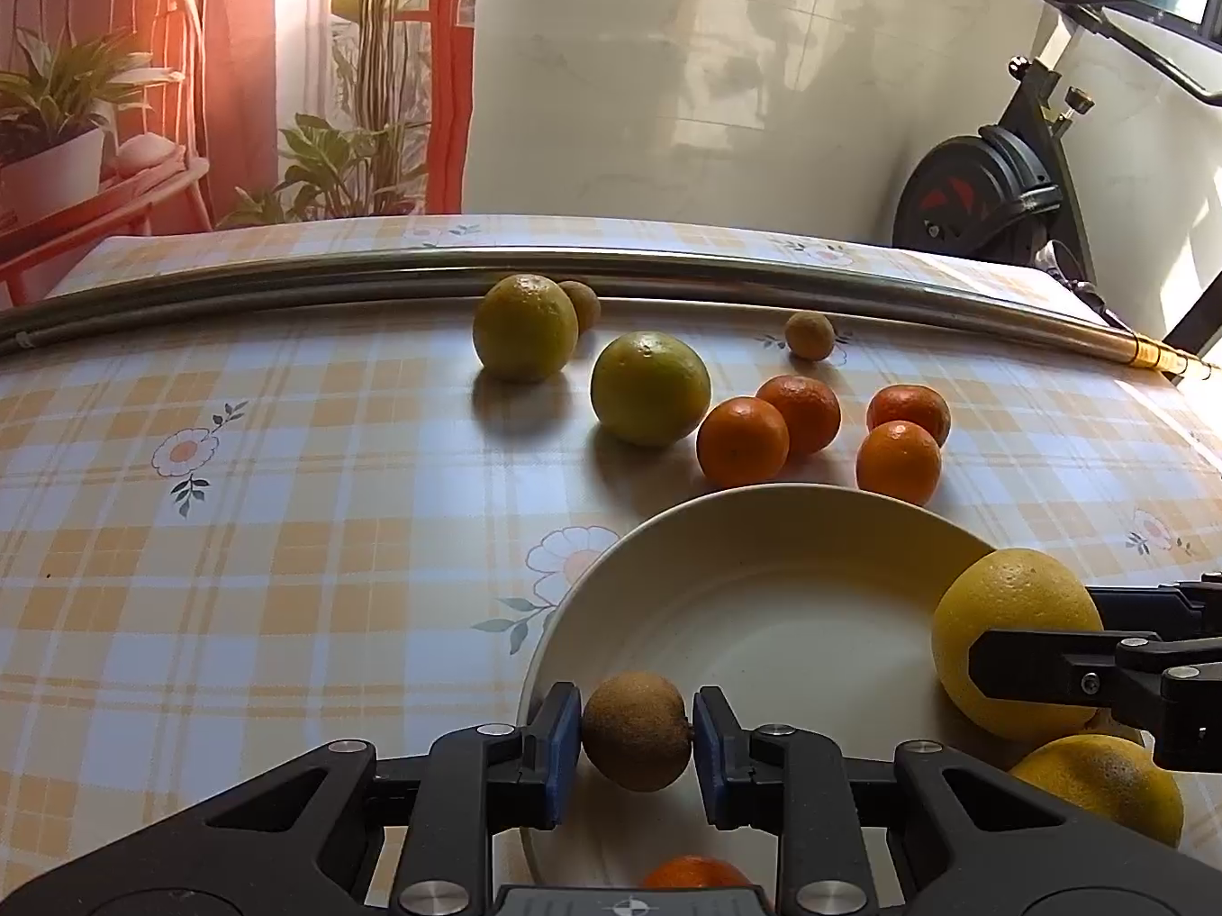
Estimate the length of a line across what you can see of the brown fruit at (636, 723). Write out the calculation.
Real size ~ 2.7 cm
Edges: (636, 672), (636, 791)
Apparent size = 791 - 672 = 119 px
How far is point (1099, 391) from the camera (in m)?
0.394
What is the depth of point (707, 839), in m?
0.162
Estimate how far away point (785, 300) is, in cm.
36.3
